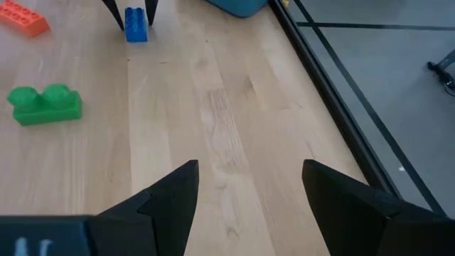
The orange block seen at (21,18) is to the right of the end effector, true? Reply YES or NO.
NO.

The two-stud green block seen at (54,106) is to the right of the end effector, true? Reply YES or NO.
NO.

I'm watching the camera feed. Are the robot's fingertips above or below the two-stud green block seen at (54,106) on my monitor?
In the camera image, the robot's fingertips are below the two-stud green block seen at (54,106).

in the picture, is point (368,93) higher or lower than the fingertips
In the picture, point (368,93) appears higher than the fingertips.

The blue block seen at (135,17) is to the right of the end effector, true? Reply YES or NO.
NO.

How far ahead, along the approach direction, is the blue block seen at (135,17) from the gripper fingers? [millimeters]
Estimated 319 mm.

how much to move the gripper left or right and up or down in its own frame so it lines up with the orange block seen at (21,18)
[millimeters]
Move 311 mm left and 91 mm up.

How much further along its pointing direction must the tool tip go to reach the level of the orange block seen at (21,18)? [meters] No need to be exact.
Looks like 0.27 m.

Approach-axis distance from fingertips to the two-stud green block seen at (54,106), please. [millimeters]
Approx. 158 mm.

